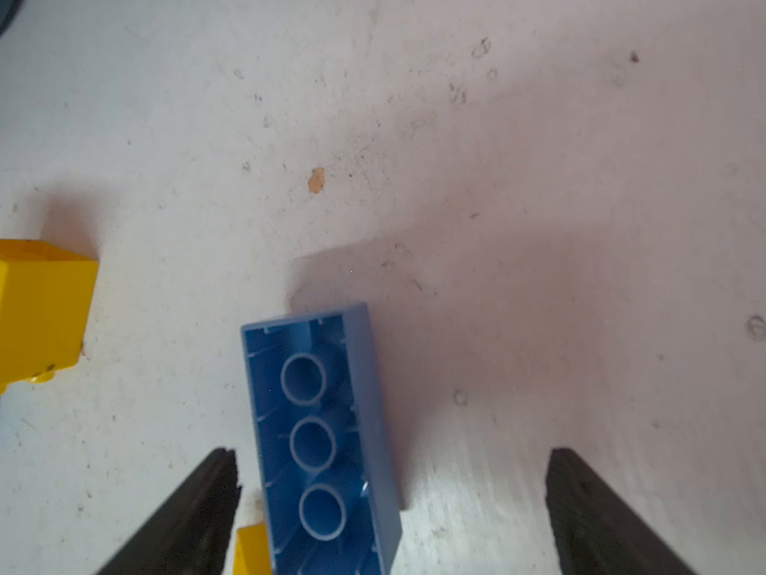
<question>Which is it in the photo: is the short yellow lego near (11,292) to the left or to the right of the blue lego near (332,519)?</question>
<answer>left</answer>
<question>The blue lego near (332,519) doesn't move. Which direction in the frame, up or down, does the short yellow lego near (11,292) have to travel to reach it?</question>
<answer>down</answer>
